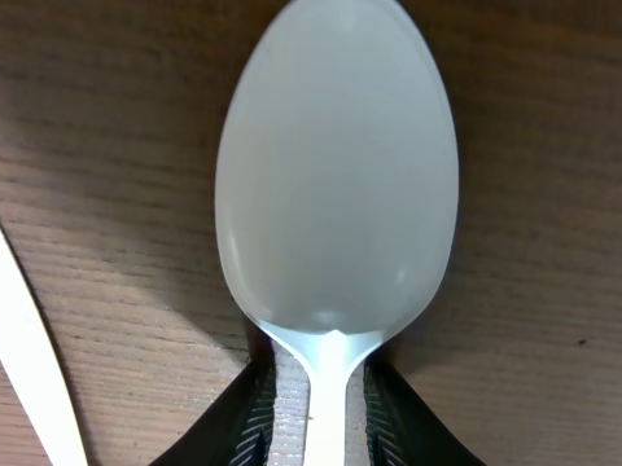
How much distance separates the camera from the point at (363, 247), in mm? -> The depth is 64 millimetres.
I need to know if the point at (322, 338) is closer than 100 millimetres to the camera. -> yes
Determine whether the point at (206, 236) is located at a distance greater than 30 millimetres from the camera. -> yes
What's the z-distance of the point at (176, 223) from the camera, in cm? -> Maybe 7.0 centimetres.
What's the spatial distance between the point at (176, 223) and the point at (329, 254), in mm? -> Around 26 millimetres.
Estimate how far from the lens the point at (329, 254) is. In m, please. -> 0.065 metres or so.
